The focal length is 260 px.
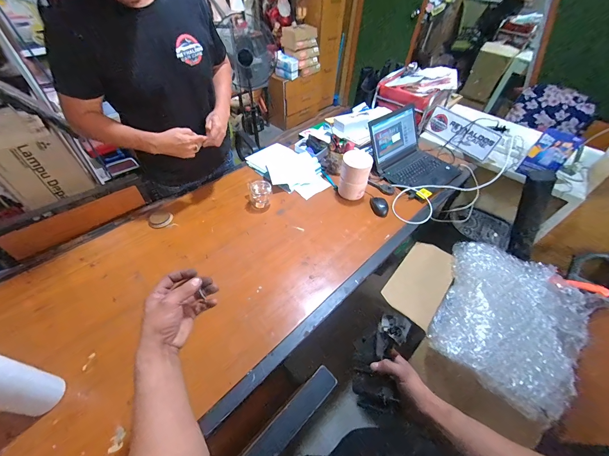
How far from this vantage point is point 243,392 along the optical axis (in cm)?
65.0

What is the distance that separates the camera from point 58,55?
2.410 feet

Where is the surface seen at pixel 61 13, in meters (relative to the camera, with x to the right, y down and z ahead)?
(-0.644, -0.570, 0.692)

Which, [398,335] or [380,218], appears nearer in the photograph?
[398,335]

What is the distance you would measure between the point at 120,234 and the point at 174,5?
76.8 cm

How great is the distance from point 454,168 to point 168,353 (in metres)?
1.383

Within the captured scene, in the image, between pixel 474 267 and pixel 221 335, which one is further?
pixel 474 267

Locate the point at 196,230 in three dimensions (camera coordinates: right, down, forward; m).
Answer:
(-0.405, 0.008, 0.975)

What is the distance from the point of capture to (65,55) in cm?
74.0

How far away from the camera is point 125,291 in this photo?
801 mm

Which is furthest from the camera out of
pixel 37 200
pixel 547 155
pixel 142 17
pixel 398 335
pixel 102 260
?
pixel 37 200

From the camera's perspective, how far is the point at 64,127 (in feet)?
5.507

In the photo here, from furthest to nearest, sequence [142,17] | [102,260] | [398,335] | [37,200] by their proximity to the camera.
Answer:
1. [37,200]
2. [102,260]
3. [142,17]
4. [398,335]

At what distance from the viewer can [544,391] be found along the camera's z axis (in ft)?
2.398

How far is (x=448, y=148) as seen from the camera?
56.70 inches

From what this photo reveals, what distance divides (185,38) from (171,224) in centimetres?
61.3

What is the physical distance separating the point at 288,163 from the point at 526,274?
1052 millimetres

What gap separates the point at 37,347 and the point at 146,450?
1.971 feet

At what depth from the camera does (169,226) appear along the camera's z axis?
3.199 ft

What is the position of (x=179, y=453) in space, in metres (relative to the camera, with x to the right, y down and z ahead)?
(-0.151, 0.273, 0.316)

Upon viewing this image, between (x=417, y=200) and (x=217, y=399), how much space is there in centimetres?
100.6

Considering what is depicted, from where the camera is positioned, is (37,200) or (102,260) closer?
(102,260)

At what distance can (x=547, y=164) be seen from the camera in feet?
4.144
